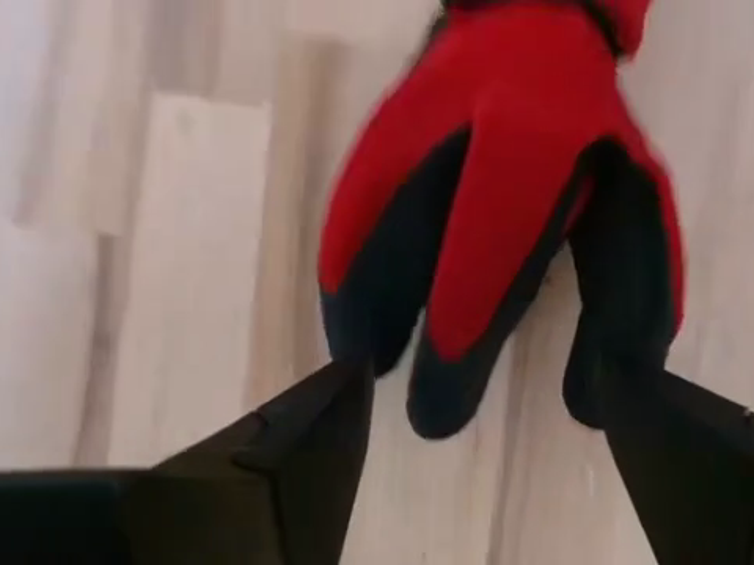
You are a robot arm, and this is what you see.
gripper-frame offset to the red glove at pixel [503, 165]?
right by 0.4 centimeters; up by 4.2 centimeters; forward by 2.4 centimeters
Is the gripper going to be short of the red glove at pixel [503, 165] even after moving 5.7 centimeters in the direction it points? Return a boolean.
false
